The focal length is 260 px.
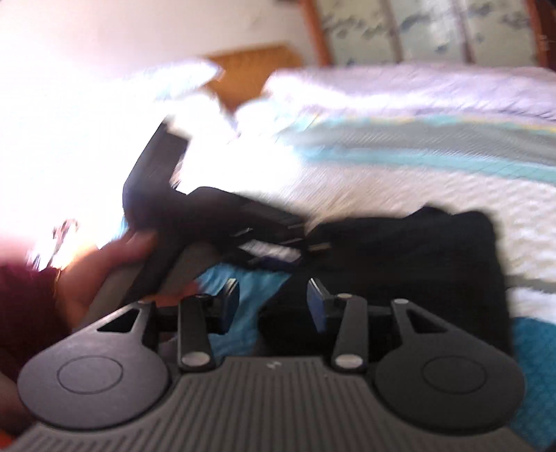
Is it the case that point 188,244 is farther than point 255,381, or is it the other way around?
point 188,244

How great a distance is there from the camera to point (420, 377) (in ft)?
0.152

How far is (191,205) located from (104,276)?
0.083m

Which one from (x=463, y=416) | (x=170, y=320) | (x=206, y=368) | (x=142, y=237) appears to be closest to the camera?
(x=463, y=416)

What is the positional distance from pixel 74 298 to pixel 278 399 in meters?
0.175

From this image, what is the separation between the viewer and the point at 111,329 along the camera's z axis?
0.068m

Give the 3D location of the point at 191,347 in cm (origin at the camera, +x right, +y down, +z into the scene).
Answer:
(-2.4, 3.1, 6.2)

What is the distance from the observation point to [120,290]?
0.149 metres

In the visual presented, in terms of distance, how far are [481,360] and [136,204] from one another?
0.198 m

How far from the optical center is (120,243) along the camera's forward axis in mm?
160

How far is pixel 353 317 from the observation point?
80mm

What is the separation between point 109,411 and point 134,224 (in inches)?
6.15

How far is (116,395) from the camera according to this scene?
3.9cm

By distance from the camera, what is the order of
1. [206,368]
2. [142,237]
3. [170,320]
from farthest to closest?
1. [142,237]
2. [170,320]
3. [206,368]

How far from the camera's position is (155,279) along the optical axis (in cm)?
15.9

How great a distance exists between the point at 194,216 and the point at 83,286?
0.100m

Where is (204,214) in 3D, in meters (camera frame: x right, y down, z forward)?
(-0.052, -0.012, 0.171)

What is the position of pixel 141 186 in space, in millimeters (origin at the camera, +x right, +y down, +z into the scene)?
(-94, -30, 156)

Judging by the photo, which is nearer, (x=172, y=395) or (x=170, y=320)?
(x=172, y=395)

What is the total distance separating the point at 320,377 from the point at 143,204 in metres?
0.159

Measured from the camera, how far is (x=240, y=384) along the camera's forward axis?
48 mm

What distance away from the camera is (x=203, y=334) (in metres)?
0.070

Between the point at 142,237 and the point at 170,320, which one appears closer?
the point at 170,320
